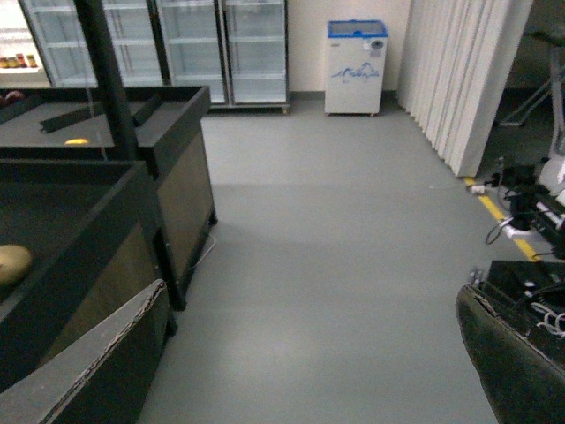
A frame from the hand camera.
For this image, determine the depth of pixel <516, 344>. 7.6 cm
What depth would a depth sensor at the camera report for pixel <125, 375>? 7.8 cm
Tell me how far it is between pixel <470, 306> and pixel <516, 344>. 1.7 cm
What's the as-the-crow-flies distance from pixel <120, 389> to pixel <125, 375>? 0.3 cm
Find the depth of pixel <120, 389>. 7.7 cm
